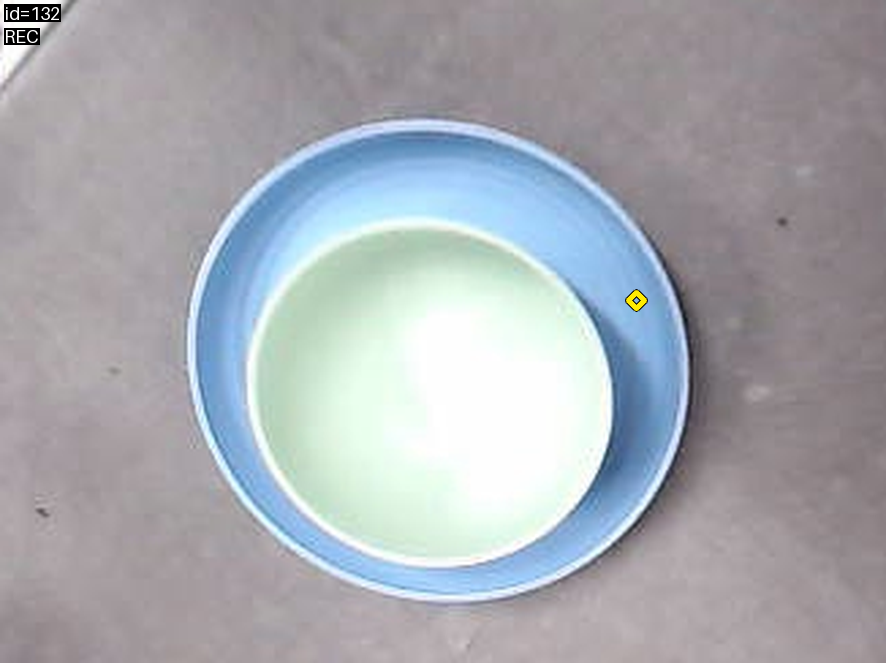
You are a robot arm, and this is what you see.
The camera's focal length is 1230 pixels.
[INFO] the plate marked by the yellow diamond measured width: 20.0cm
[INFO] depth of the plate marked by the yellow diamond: 47.9cm
